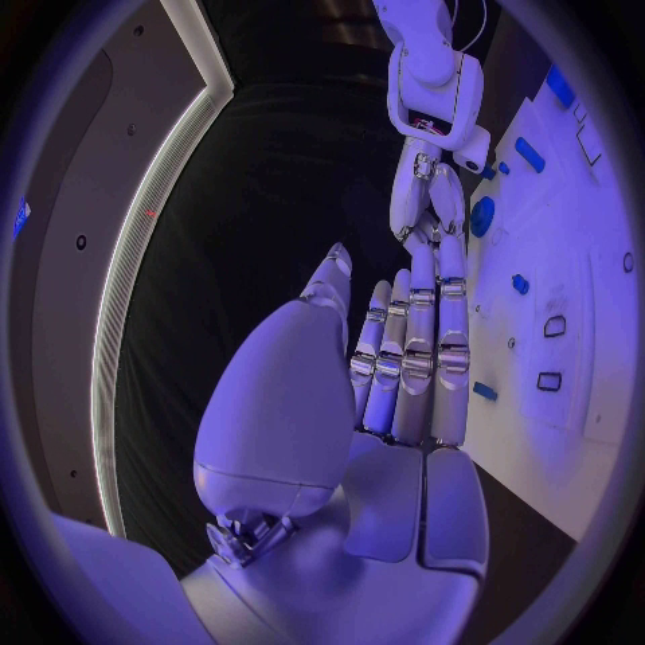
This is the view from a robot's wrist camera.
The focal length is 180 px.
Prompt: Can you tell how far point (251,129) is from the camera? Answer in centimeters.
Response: 75.9 centimeters

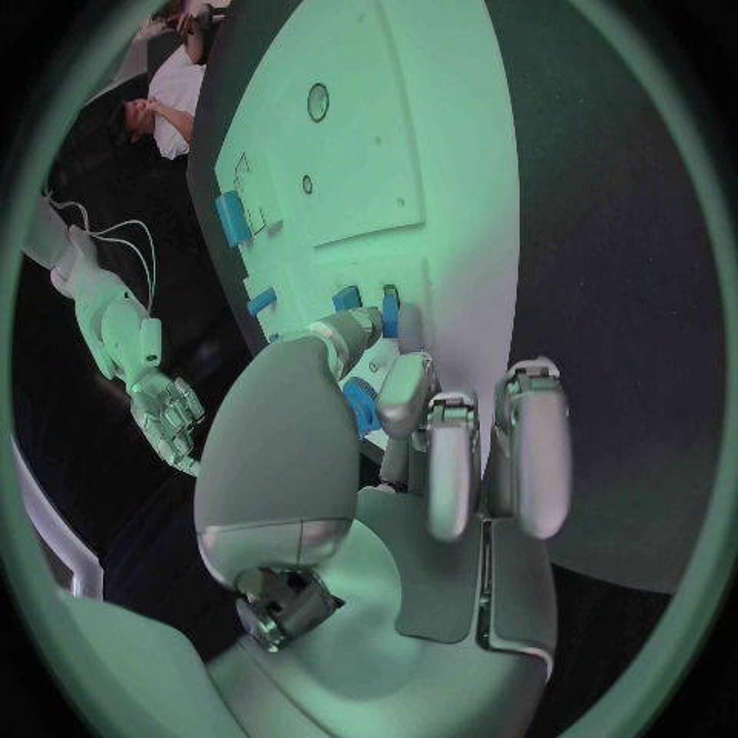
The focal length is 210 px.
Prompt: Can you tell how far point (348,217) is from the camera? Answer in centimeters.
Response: 12.7 centimeters

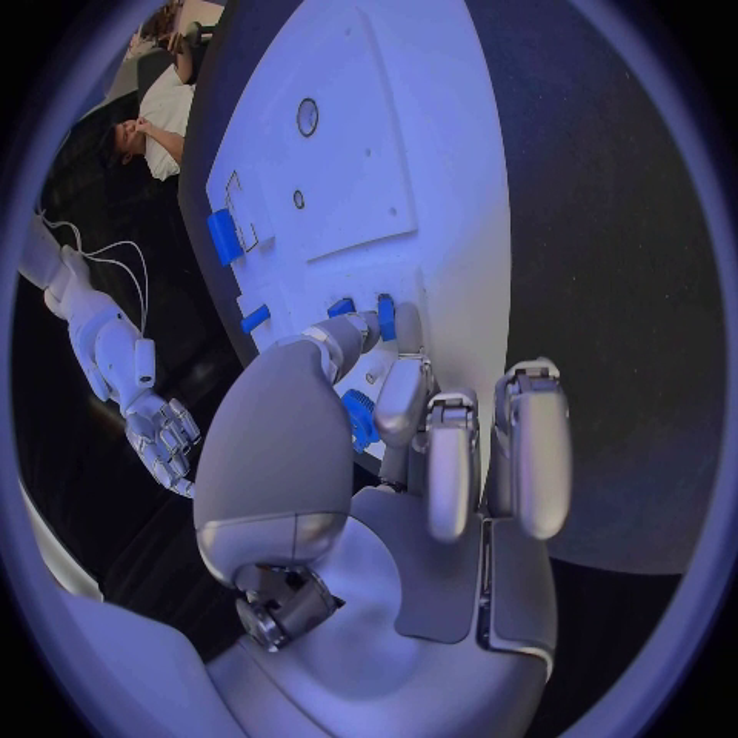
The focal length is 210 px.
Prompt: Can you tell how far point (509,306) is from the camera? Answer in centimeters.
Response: 10.0 centimeters

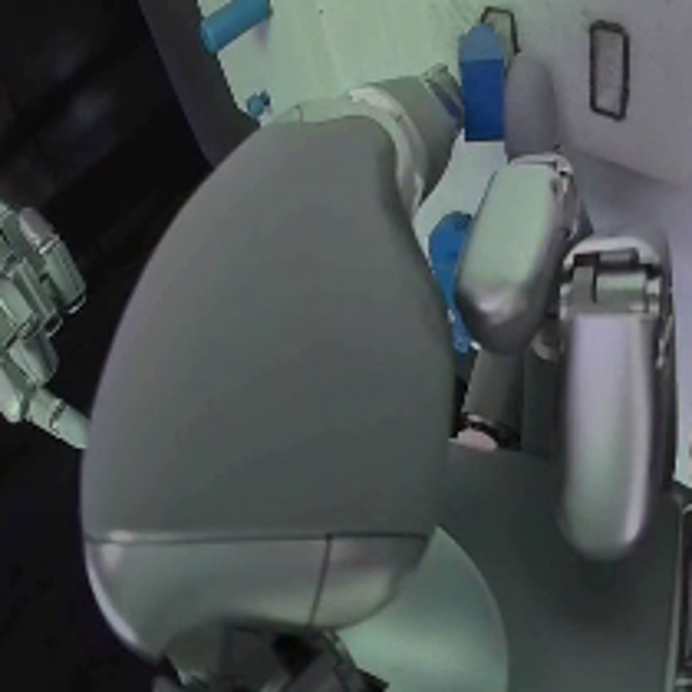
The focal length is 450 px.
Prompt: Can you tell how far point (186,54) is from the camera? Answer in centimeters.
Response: 44.3 centimeters

